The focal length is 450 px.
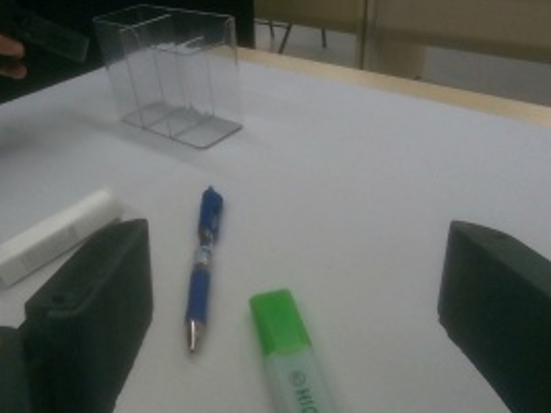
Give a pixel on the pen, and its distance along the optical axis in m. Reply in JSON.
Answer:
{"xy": [201, 265], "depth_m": 0.266}

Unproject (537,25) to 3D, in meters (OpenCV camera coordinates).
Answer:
(0.821, -0.566, 1.453)

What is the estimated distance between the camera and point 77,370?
0.064 m

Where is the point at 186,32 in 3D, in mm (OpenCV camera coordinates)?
(-80, -156, 402)

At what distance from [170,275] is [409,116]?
0.935 ft

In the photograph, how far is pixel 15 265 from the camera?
26.7 centimetres

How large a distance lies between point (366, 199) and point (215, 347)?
0.161 m

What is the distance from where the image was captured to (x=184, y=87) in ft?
1.275

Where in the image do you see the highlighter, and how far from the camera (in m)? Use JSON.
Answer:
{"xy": [298, 376], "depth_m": 0.199}

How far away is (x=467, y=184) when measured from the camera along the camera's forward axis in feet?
1.122

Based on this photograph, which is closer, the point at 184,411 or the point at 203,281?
the point at 184,411

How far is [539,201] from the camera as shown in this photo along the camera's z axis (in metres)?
0.323

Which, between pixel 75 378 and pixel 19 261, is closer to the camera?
pixel 75 378

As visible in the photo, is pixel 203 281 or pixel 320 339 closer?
pixel 320 339

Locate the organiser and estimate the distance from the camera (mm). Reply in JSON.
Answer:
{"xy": [170, 71], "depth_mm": 385}

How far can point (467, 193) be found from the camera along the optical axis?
13.15 inches

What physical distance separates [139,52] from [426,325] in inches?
12.78

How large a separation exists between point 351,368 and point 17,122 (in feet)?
1.429

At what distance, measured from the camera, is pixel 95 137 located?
0.431 m

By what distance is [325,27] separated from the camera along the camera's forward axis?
1911 mm
